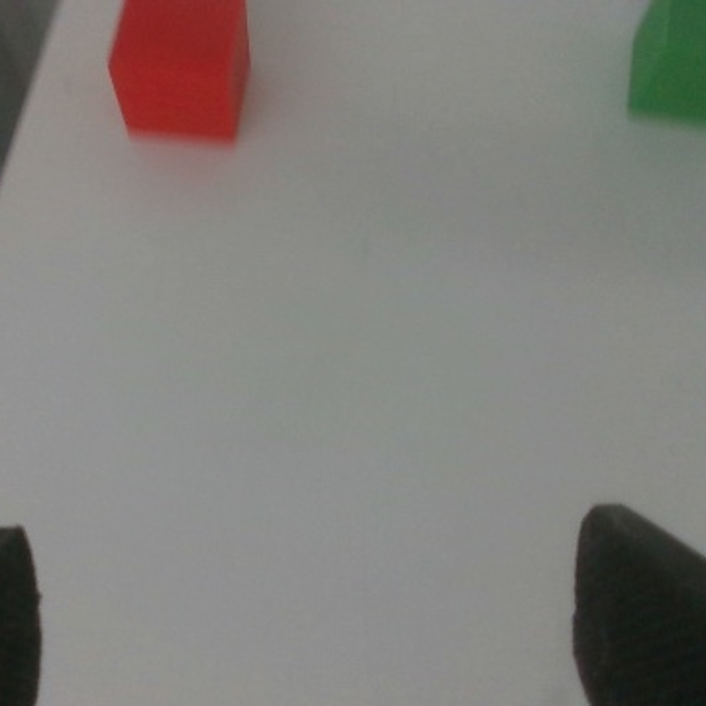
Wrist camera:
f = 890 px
Suppose a hand presses on the camera-view left side of the red cube seen at (x=183, y=69) and shoves it sideways; will the red cube seen at (x=183, y=69) go toward the gripper or away from the gripper? Answer: Toward the gripper
The red cube seen at (x=183, y=69) sits toward which compass direction, west or east, if this photo was taken with the camera level and looking south? Answer: East
